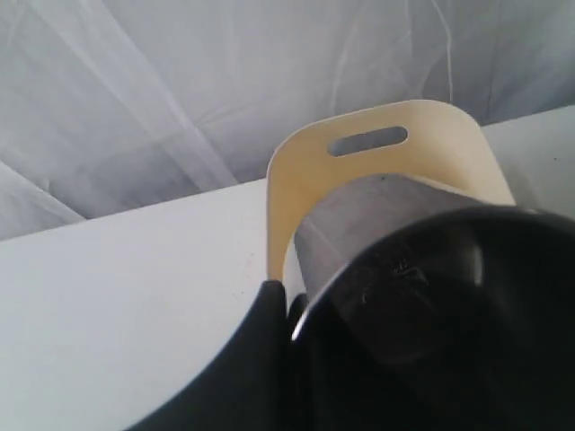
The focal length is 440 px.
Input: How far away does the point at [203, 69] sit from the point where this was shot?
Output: Approx. 0.492m.
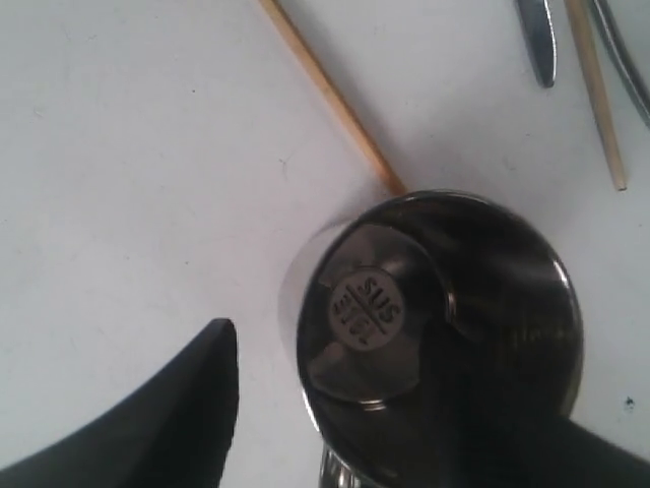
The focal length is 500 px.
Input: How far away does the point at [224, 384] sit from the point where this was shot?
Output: Approx. 0.103m.
